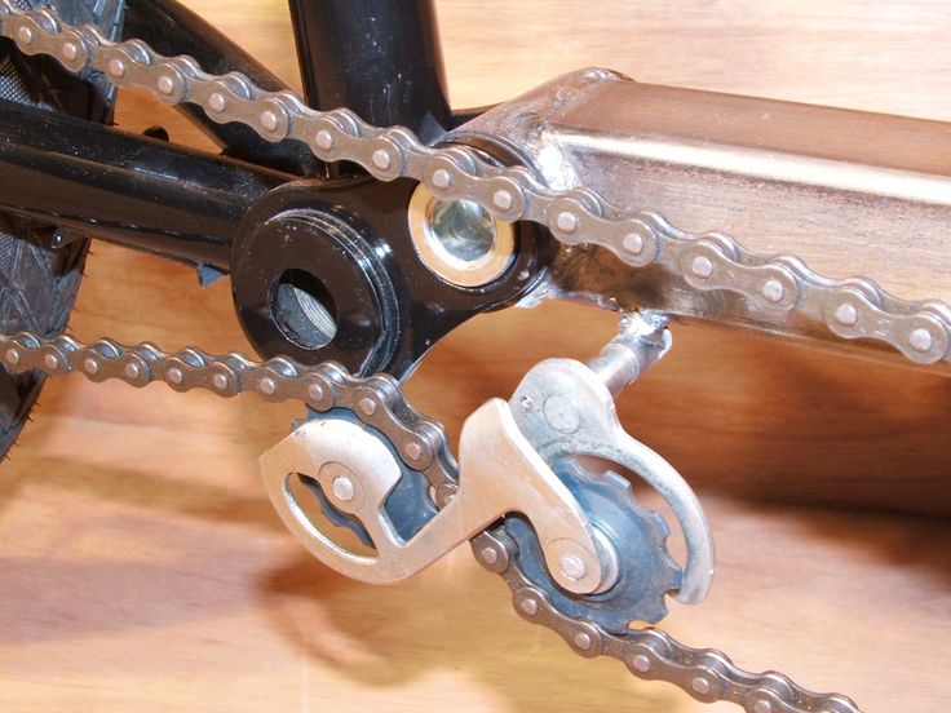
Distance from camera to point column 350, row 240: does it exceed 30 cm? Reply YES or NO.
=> YES
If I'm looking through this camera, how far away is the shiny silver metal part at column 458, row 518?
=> 40.9 cm
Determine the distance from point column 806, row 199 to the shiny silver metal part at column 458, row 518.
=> 9.5 cm
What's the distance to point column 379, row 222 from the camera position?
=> 42.9 cm
